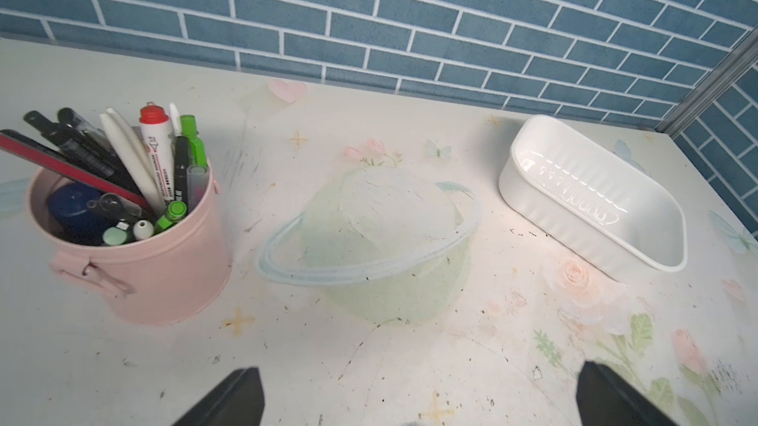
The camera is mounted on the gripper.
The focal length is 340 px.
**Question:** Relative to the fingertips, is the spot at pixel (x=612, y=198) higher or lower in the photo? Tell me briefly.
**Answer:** The spot at pixel (x=612, y=198) is higher in the photo.

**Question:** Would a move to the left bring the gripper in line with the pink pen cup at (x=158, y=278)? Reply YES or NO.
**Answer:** YES

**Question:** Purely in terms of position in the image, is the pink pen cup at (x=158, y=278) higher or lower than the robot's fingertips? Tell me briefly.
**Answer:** In the image, the pink pen cup at (x=158, y=278) appears higher than the robot's fingertips.

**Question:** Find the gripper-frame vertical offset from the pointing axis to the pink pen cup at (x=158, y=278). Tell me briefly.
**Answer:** Shift 7.1 centimetres down.

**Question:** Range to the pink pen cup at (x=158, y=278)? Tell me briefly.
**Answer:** Around 23.0 centimetres.

